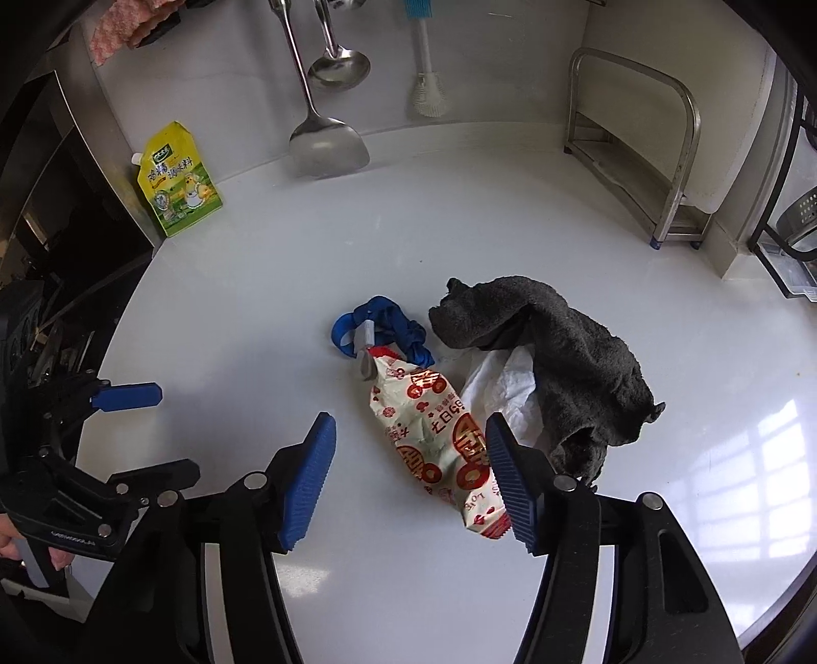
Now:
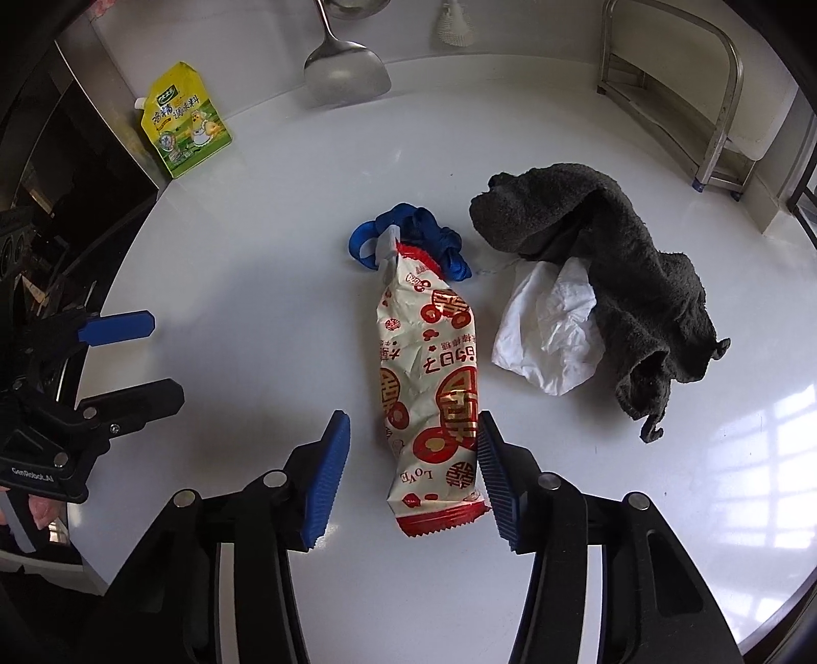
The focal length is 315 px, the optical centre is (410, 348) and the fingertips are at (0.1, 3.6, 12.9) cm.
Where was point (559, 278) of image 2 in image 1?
[506, 366]
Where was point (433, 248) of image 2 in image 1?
[401, 342]
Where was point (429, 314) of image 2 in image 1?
[413, 392]
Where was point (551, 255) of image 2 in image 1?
[501, 344]
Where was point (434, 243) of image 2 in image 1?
[402, 338]
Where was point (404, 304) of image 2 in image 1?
[393, 393]
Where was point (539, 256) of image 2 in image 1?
[491, 346]
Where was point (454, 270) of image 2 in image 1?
[418, 362]
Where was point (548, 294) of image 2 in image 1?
[494, 382]
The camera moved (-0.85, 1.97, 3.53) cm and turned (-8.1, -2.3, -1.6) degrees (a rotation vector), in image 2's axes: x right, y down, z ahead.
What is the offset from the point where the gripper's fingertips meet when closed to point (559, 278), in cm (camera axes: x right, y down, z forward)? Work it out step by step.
Same point in image 1: (506, 366)
Lens distortion: too large to triangulate
Estimated depth ~ 12.8 cm
Right of the camera ~ 6.7 cm
Down from the camera ~ -3.2 cm
From the fingertips = (right, down, depth) - fingertips = (6.7, -3.2, 12.8) - (0.1, 3.6, 12.9) = (6.6, -6.8, -0.1) cm
Between the fingers? no
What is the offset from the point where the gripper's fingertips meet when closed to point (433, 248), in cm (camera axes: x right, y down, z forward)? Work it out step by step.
Same point in image 1: (401, 342)
Lens distortion: too large to triangulate
Estimated depth ~ 15.4 cm
Right of the camera ~ 1.1 cm
Down from the camera ~ -5.1 cm
From the fingertips = (right, down, depth) - fingertips = (1.1, -5.1, 15.4) - (0.1, 3.6, 12.9) = (1.0, -8.7, 2.5) cm
Between the fingers? no
